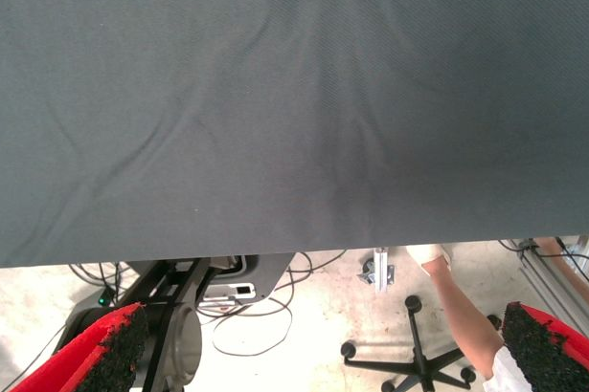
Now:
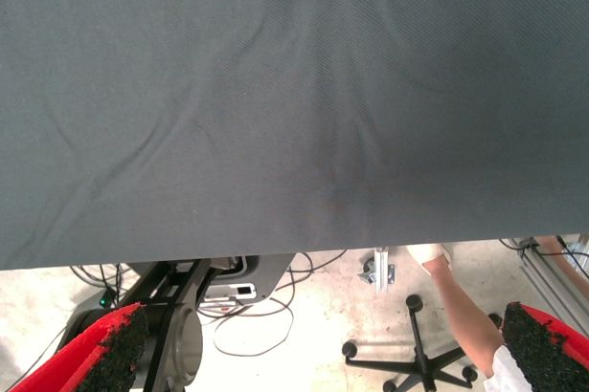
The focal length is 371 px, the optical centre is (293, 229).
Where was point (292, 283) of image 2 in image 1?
[291, 283]
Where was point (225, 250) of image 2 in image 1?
[226, 249]
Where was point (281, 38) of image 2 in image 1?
[284, 37]
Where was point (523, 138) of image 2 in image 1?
[525, 138]
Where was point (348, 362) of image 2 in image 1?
[346, 363]
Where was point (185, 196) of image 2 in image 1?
[187, 195]
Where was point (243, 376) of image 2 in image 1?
[242, 376]
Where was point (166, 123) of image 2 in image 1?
[168, 122]
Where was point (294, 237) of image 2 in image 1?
[295, 236]
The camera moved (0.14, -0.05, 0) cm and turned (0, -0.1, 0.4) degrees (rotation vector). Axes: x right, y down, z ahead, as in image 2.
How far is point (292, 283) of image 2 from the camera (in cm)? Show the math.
Same point in image 1: (291, 283)
Lens distortion: small
With the camera's turn undone = (291, 283) rotated by (0, 0.1, -0.4) degrees = (292, 283)
Parallax in x = 292 - 292 = 0 px, too small to triangulate
Estimated depth ~ 136.5 cm
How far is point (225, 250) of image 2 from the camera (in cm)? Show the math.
Same point in image 1: (226, 249)
Lens distortion: small
With the camera's turn undone = (226, 249) rotated by (0, 0.1, -0.4) degrees = (227, 249)
Parallax in x = 227 - 225 = 2 px, too small to triangulate
Estimated depth ~ 24.5 cm
